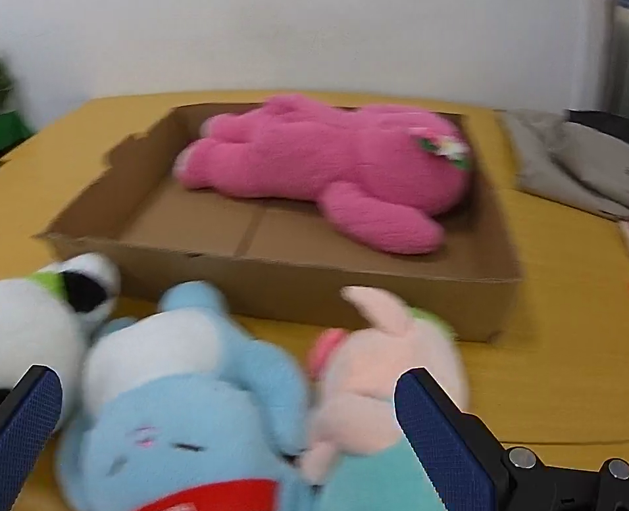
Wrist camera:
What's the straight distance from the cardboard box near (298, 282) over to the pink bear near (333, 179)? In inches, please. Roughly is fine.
7 in
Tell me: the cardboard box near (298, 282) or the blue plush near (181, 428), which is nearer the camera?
The blue plush
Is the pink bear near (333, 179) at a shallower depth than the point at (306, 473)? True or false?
False
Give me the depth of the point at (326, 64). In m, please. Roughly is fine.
0.84 m
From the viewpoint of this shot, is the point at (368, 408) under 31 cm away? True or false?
True
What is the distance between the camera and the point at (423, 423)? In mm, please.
96 mm
